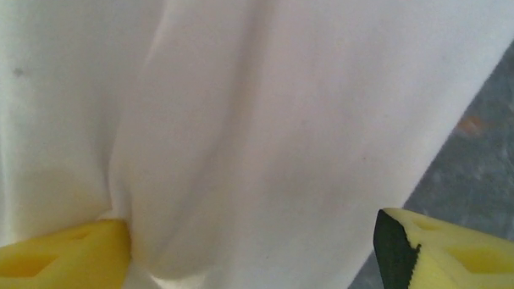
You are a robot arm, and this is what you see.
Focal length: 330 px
Q1. teleop check: sideways distance from claw to the white cloth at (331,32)?
(A) right by 22 mm
(B) left by 22 mm
A1. (A)

Q2. How deep is the white cloth relative to the fingertips, in the gripper's pointing direction?
(A) 20 mm
(B) 10 mm
A2. (A)

